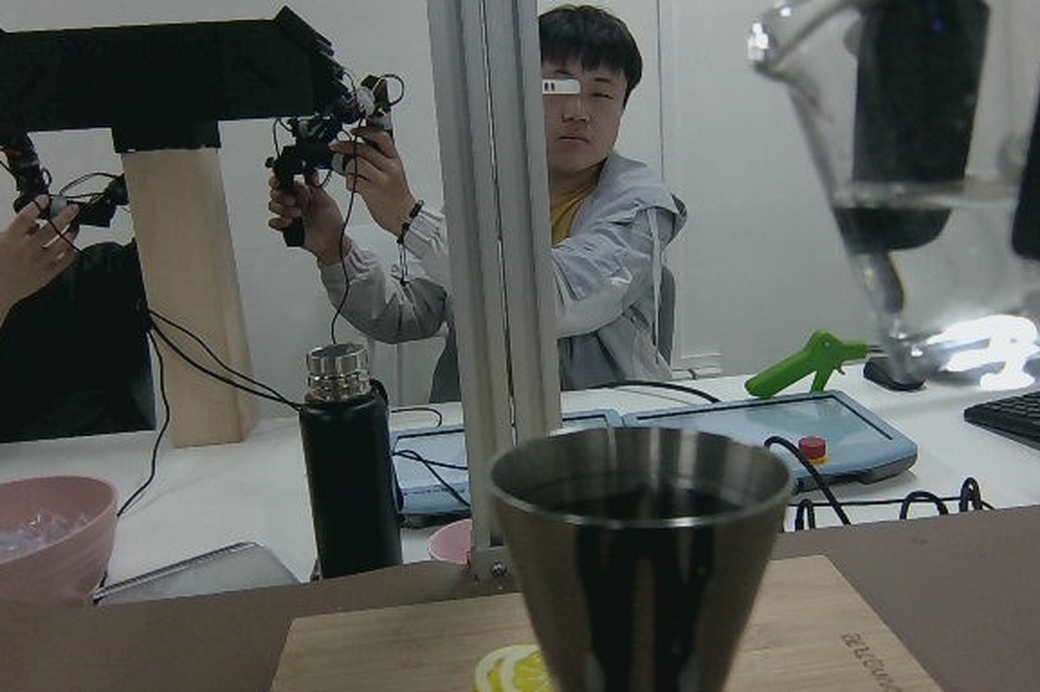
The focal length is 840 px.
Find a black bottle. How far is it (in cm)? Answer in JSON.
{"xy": [345, 411], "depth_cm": 67.6}
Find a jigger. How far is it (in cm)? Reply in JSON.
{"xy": [640, 528], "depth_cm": 13.3}
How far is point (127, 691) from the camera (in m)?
0.462
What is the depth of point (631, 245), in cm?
126.9
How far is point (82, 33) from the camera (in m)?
1.014
